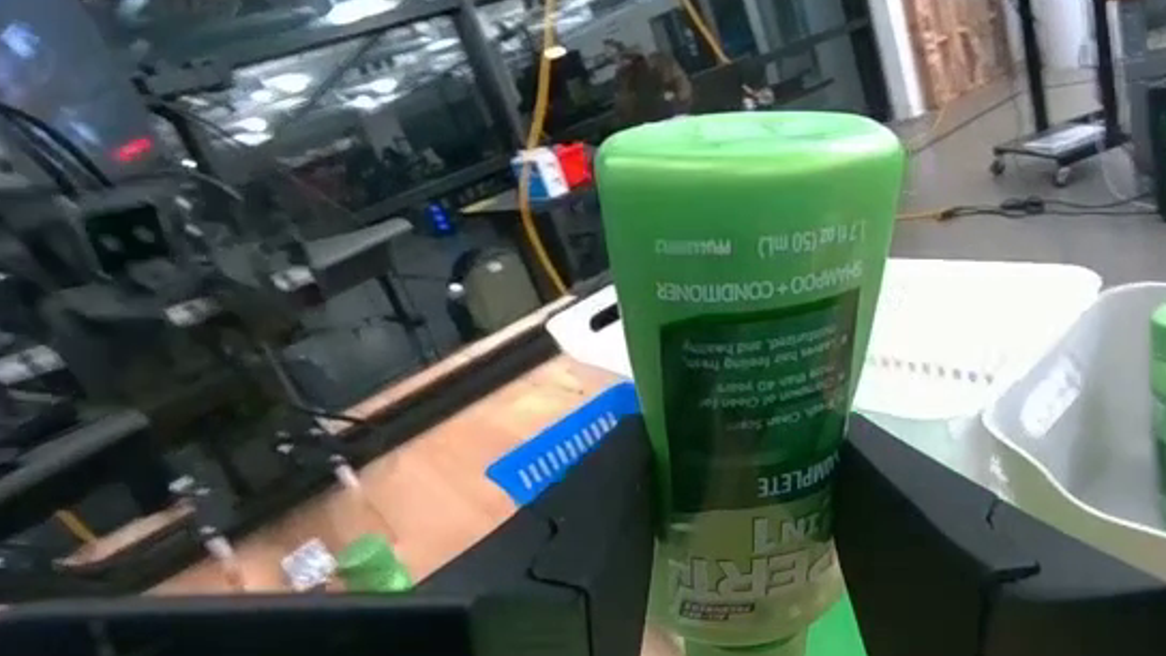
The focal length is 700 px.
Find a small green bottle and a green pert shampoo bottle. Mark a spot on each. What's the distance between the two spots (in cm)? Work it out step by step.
Small green bottle: at (371, 569), depth: about 29.9 cm
Green pert shampoo bottle: at (746, 194), depth: about 7.7 cm
Gap across the image: about 18.7 cm
Depth gap = 29.9 - 7.7 = 22.2 cm
Straight-line distance = sqrt(gap across the image^2 + depth gap^2) = sqrt(18.7^2 + 22.2^2) = 29.0 cm
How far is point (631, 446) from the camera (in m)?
0.091
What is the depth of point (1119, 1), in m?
2.688
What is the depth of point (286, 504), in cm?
59.5
